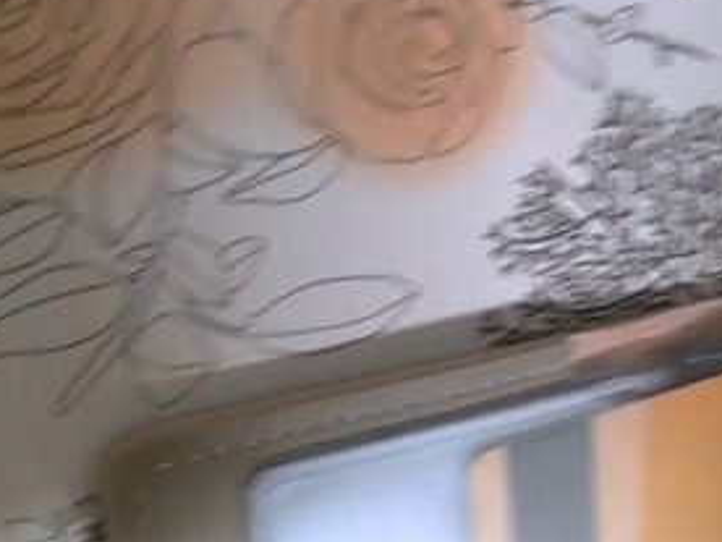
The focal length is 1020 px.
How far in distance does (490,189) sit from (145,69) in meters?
0.042

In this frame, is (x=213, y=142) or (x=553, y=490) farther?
(x=553, y=490)

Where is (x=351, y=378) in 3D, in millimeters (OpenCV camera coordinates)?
(-1, 12, 118)

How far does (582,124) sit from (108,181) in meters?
0.057

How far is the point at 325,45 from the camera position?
0.107 m

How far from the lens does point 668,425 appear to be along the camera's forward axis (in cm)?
13.3

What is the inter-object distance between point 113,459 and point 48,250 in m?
0.023

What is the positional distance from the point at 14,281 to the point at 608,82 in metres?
0.072

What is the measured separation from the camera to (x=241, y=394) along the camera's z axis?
0.112m

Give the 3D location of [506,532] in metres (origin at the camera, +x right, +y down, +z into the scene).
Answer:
(0.018, 0.033, 0.126)

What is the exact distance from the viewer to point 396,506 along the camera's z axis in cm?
11.9

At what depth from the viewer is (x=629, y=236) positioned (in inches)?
5.22

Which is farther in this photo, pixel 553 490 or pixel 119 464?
pixel 553 490

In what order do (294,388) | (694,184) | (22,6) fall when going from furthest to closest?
(694,184), (294,388), (22,6)

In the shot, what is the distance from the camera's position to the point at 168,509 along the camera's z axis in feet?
0.361

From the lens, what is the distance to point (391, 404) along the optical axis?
0.394 ft

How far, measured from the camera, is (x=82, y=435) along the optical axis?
0.342 feet

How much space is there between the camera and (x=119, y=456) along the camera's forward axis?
0.106 meters

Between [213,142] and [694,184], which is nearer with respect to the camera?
[213,142]

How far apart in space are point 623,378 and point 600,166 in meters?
0.027

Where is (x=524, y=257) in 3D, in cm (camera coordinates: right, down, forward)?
(2.0, -0.1, 12.5)

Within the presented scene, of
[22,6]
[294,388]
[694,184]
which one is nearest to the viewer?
[22,6]

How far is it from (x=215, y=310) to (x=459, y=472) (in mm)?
36
